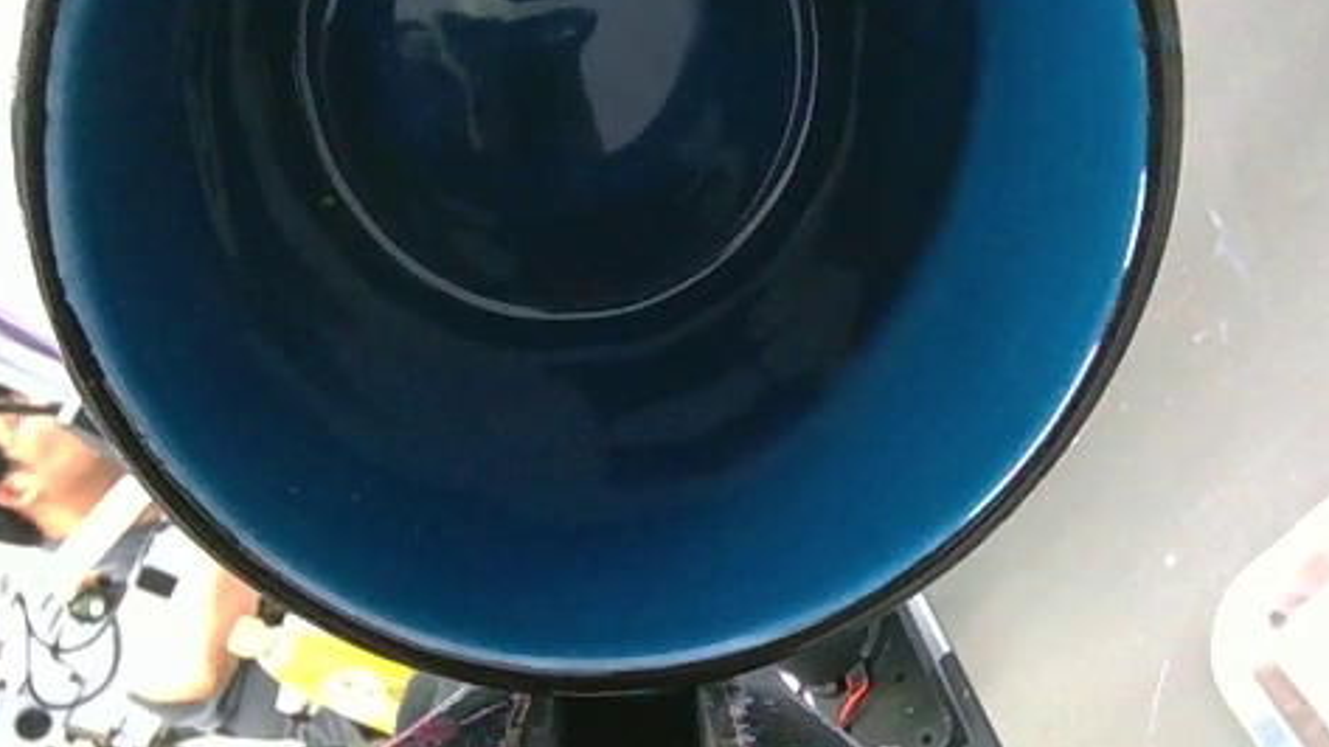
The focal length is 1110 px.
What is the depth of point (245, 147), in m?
0.113
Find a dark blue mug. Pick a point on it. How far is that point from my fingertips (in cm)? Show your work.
Where the fingertips would meet: at (638, 616), depth ≈ 14.9 cm
Dark blue mug: at (599, 212), depth ≈ 14.5 cm
Ahead = object depth - fingertip depth = 14.5 - 14.9 = -0.4 cm
Right of the fingertips ≈ -0.5 cm
Down from the fingertips ≈ -5.4 cm
Straight-line distance = √(ahead² + right² + down²) = √((-0.4)² + (-0.5)² + (-5.4)²) = 5.4 cm
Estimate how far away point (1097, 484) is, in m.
0.487
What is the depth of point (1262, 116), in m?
0.495
